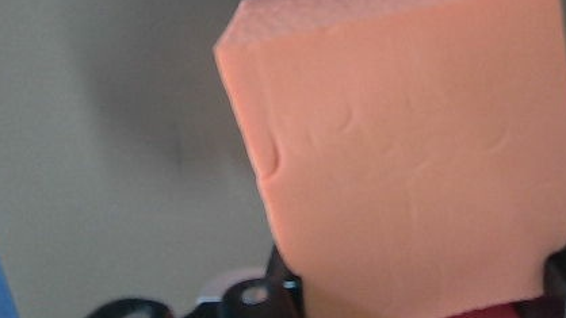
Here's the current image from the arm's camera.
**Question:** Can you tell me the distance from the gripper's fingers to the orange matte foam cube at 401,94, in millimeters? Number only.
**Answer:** 57

